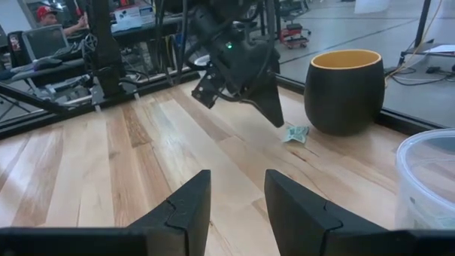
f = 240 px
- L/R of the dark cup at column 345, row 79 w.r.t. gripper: Right.
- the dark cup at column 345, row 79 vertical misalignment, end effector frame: Up by 16 mm.
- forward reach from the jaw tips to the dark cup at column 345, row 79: 217 mm.
